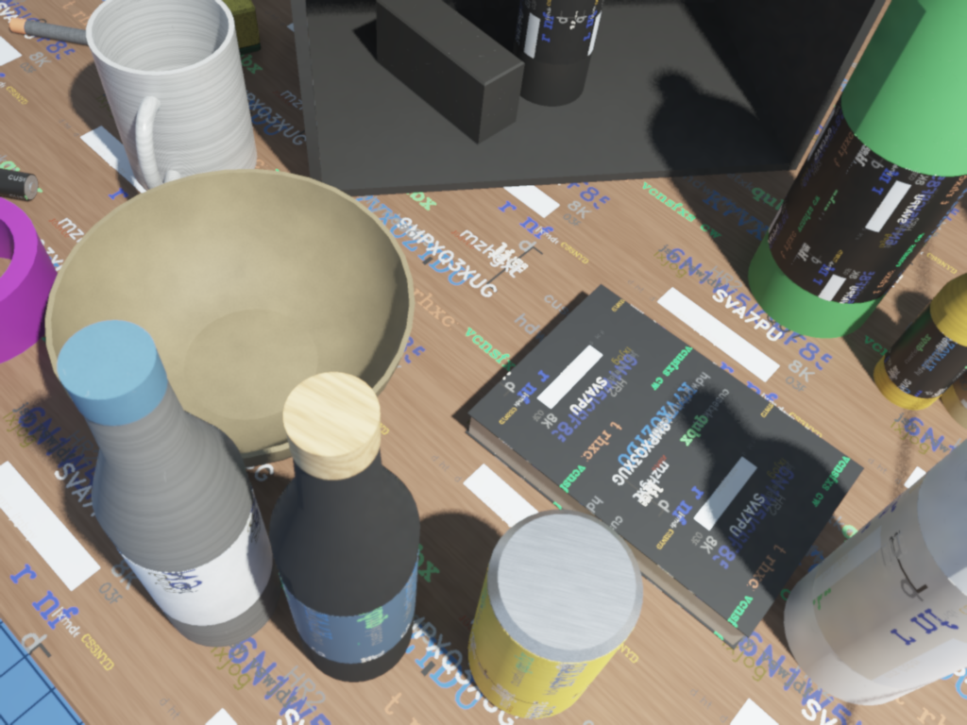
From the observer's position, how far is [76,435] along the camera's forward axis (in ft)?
1.695

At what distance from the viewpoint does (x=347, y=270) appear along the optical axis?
562 millimetres

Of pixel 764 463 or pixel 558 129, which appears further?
pixel 558 129

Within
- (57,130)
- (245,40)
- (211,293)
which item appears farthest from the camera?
(245,40)

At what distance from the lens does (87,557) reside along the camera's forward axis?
1.571ft

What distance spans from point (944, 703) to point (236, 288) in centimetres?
47.8

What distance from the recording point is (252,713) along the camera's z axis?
0.444 meters

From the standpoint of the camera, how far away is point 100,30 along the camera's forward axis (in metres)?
0.556

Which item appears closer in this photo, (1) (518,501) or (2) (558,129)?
(1) (518,501)

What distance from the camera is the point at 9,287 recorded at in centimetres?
51.1

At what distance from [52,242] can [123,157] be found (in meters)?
0.086

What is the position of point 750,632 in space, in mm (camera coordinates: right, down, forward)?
(139, 141, 462)

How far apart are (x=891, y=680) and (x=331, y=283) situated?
38.5cm

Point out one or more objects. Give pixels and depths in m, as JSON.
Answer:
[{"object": "mug", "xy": [178, 100], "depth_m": 0.543}, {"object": "bottle", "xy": [170, 489], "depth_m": 0.326}]

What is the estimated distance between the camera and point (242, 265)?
1.879ft

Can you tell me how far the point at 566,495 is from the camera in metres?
0.503

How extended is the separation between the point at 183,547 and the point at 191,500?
23 mm

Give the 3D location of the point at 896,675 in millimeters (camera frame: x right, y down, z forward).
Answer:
(198, 150, 424)
